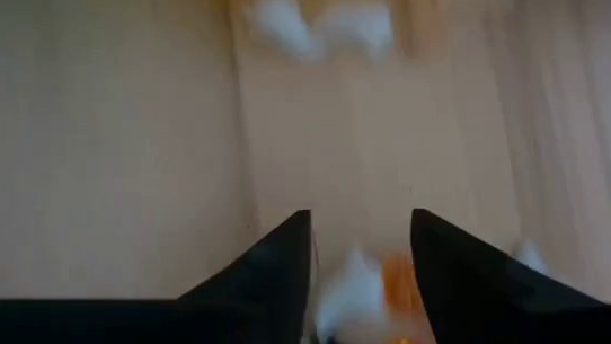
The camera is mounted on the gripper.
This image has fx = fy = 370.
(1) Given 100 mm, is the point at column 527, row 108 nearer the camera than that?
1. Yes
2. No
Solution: 2
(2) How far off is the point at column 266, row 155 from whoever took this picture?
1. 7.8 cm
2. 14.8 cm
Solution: 2
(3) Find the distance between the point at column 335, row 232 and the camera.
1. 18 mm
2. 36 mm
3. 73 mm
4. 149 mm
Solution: 4
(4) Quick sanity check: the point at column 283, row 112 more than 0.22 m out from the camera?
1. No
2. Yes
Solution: 1
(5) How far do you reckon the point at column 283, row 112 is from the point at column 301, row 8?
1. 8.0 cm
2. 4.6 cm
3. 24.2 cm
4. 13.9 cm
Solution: 2
